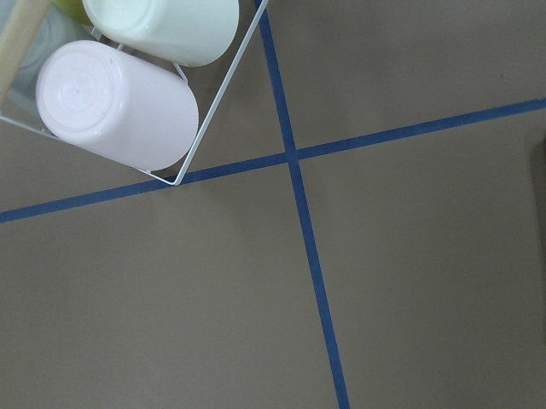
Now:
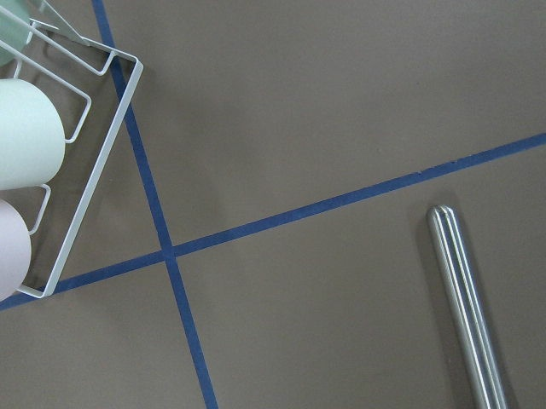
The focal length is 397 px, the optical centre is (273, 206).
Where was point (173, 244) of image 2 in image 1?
[297, 147]
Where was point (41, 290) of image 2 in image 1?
[171, 179]
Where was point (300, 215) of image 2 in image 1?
[422, 130]
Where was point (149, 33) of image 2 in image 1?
out of view
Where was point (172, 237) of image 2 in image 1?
[297, 141]
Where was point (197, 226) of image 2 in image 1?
[321, 132]
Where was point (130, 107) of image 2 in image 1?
[266, 11]
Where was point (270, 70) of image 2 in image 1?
out of view
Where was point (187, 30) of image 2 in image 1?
out of view
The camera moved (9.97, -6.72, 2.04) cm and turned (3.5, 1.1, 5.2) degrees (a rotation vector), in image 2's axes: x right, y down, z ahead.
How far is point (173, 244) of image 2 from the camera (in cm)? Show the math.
Match in image 1: (297, 147)
Lens distortion: small
Corrected for the turn = (297, 147) rotated by (-3.5, -1.1, -5.2) degrees = (285, 170)
Shift in x = 285 - 173 = 112 px
Pixels from centre = 285 - 273 = 12 px
Depth = (focal length × move right - pixels from centre × move ahead) / shift = (397 × 9.97 - 12 × 2.04) / 112 = (3958.09 - 24.48) / 112 = 3933.61 / 112 = 35.1 cm
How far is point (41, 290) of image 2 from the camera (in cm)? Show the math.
Match in image 1: (171, 179)
Lens distortion: small
Corrected for the turn = (171, 179) rotated by (-3.5, -1.1, -5.2) degrees = (162, 213)
Shift in x = 162 - 41 = 121 px
Pixels from centre = 162 - 273 = -111 px
Depth = (focal length × move right - pixels from centre × move ahead) / shift = (397 × 9.97 - (-111) × 2.04) / 121 = (3958.09 - (-226.44)) / 121 = 4184.53 / 121 = 34.6 cm
